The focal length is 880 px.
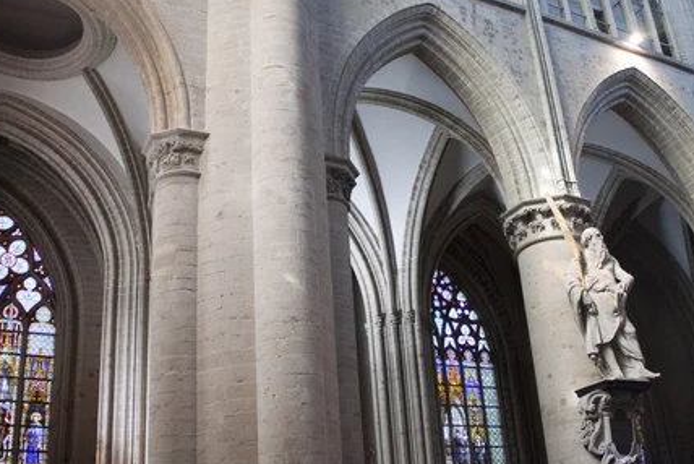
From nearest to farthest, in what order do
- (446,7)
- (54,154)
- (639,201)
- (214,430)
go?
(214,430)
(446,7)
(54,154)
(639,201)

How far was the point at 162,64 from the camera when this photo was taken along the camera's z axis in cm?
981

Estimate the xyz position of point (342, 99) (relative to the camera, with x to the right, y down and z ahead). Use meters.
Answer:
(-0.05, -1.59, 10.66)

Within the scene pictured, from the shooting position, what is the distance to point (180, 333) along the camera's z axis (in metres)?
8.45

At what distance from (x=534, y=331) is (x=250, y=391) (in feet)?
14.8

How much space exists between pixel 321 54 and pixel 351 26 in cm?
80

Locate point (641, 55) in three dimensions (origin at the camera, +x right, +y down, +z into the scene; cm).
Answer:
(474, -283, 1439)

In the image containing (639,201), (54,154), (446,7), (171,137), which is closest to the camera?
(171,137)

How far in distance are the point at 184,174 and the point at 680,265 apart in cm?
1410

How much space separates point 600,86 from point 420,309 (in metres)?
5.36

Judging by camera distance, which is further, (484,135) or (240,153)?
(484,135)

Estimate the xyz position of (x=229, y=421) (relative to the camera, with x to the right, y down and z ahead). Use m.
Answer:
(-1.06, 1.70, 7.89)

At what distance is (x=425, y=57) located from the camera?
12.6 m

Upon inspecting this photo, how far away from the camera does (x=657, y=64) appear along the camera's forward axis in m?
14.5

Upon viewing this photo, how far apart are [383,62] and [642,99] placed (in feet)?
16.3

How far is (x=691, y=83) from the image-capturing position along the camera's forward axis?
14753 mm

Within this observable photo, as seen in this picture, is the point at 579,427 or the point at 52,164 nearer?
the point at 579,427

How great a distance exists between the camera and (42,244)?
1632 centimetres

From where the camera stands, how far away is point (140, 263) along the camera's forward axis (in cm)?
1448

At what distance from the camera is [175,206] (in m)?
9.05

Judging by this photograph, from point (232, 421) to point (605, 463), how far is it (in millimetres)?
4568

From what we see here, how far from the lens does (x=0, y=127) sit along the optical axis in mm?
14549

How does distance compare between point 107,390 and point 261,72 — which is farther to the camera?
point 107,390
